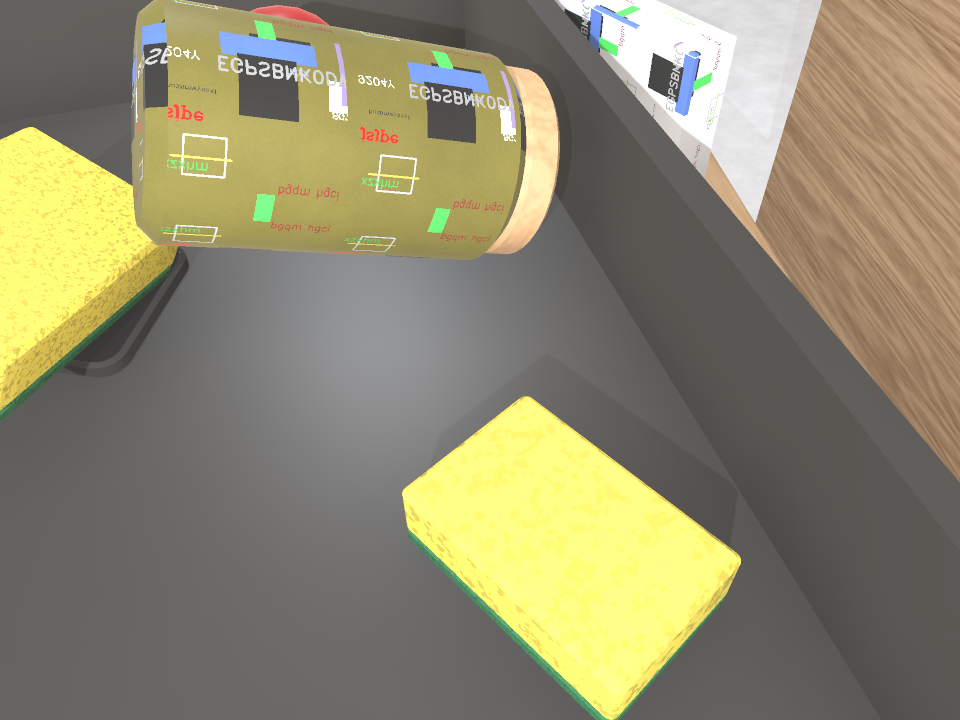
depth reading for the sponge at (569, 554):
23.0 centimeters.
the surface at (743, 567) depth estimate:
25.7 centimeters.
distance from camera to the surface at (598, 10):
36.5 centimeters.
the jar at (332, 139) camera distance:
26.9 centimeters.
foreground pick, the surface at (46, 68) vs the surface at (285, 243):
The surface at (285, 243).
camera range to the surface at (162, 505):
27.5 centimeters.
